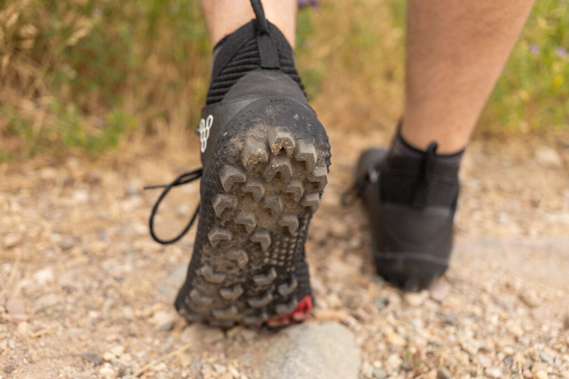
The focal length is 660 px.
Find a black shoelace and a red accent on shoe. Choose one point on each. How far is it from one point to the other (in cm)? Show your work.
Black shoelace: at (163, 195), depth ≈ 59.5 cm
Red accent on shoe: at (294, 314), depth ≈ 58.4 cm
Gap across the image ≈ 15.9 cm
Depth gap = 59.5 − 58.4 = 1.1 cm
Distance = √(gap across the image² + depth gap²) = √(15.9² + 1.1²) = 15.9 cm
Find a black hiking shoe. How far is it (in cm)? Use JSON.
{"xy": [408, 218], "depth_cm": 68.2}
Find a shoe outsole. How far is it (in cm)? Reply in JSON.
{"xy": [258, 218], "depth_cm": 50.4}
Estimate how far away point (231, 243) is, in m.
0.519
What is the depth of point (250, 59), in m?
0.537
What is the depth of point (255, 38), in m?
0.540
